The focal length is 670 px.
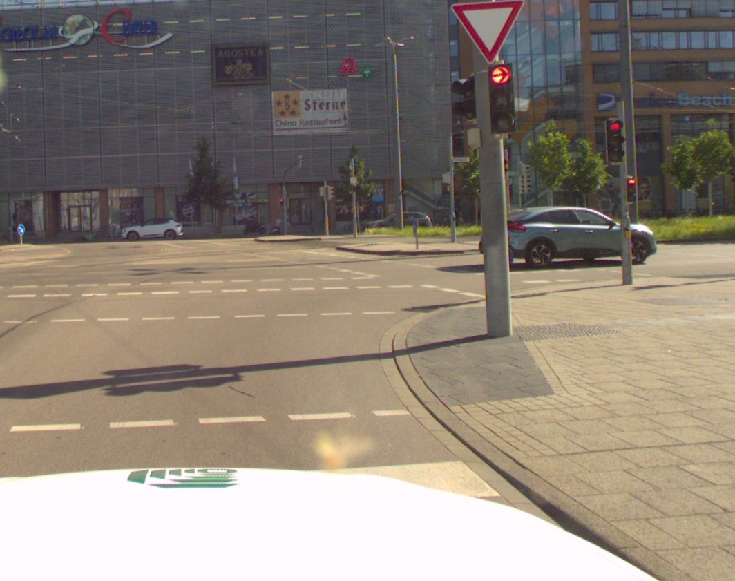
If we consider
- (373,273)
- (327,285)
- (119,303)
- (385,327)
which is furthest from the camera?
(373,273)

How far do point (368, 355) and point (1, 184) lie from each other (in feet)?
195

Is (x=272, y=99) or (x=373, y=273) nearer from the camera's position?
(x=373, y=273)

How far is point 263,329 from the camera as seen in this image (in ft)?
29.6

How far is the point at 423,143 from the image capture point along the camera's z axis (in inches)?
2538

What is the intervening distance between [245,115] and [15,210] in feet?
77.5

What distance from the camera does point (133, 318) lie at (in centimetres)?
961

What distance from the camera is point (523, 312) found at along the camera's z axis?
10.7 meters

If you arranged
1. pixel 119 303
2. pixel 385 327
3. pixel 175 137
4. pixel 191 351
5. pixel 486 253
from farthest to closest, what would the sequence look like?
pixel 175 137 > pixel 486 253 > pixel 119 303 > pixel 385 327 > pixel 191 351

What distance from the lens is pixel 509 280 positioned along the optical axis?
15.7 m

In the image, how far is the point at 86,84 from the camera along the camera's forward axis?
203ft

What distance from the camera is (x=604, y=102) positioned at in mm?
74155

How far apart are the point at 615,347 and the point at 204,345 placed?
4.31 m

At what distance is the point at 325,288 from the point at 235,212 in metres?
49.8

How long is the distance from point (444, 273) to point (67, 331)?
1043cm

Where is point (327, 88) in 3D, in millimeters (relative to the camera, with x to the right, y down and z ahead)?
(-3825, -18404, 61922)

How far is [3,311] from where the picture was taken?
9720mm

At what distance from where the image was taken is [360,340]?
8655 mm

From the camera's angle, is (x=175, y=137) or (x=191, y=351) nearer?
(x=191, y=351)

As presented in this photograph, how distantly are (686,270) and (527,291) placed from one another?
236 inches

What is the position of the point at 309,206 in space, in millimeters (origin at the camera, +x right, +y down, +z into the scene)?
(-5874, -7932, 65462)

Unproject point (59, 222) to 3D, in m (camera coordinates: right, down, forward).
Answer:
(-29.59, -6.15, 59.89)
